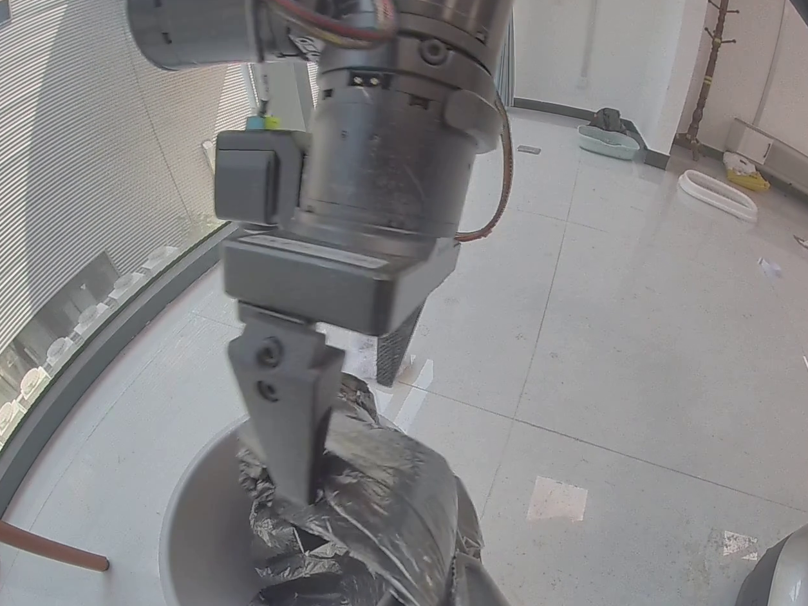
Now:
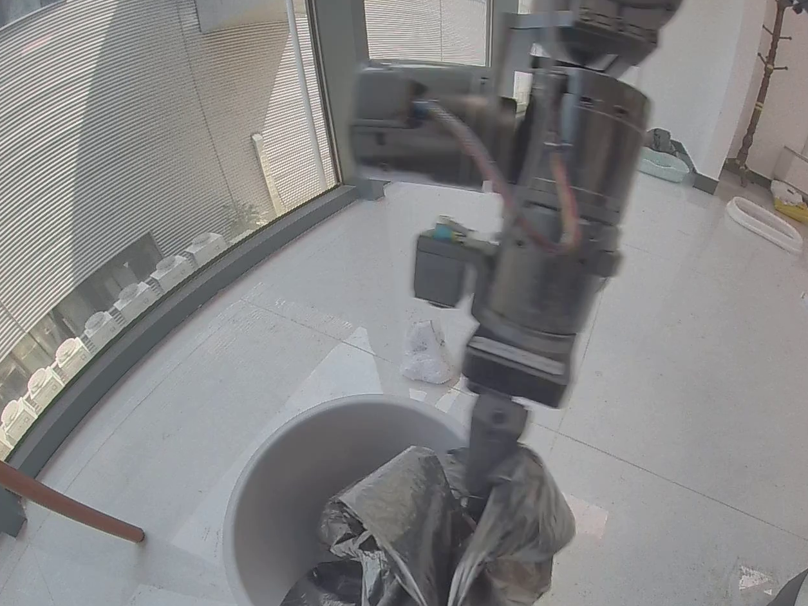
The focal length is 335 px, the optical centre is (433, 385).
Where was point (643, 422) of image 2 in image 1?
[602, 400]
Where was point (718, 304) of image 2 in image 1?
[674, 275]
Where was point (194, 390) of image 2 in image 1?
[146, 410]
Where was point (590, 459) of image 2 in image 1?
[549, 443]
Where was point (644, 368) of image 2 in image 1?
[600, 345]
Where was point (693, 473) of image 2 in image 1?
[658, 448]
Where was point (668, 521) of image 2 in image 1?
[635, 499]
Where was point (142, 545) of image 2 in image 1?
[108, 573]
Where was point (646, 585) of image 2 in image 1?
[617, 567]
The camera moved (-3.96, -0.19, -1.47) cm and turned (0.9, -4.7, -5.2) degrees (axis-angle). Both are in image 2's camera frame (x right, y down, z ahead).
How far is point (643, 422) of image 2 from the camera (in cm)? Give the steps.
In image 1: (602, 400)
Lens distortion: too large to triangulate
Depth ≈ 54.9 cm
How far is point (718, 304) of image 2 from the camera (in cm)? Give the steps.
In image 1: (674, 275)
Lens distortion: too large to triangulate
Depth ≈ 74.9 cm
